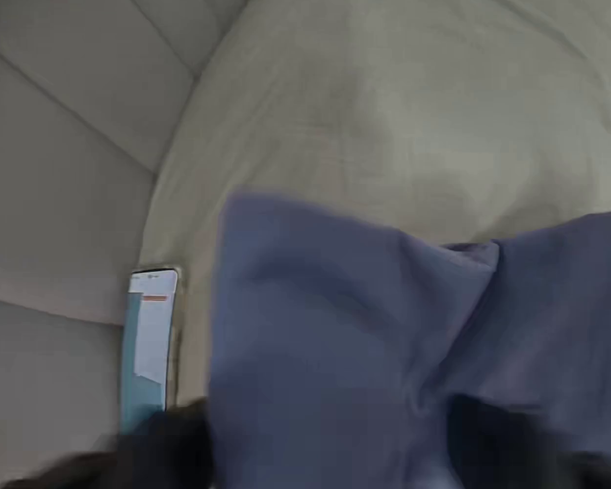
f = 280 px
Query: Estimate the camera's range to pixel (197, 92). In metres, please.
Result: 0.318 m
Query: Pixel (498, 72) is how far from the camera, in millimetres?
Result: 170 mm
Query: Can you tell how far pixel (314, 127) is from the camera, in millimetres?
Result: 212 mm
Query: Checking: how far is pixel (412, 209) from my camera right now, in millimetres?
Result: 161 mm
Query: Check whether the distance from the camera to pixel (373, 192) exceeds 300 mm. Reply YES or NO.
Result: NO
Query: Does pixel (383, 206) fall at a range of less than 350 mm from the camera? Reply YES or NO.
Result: YES
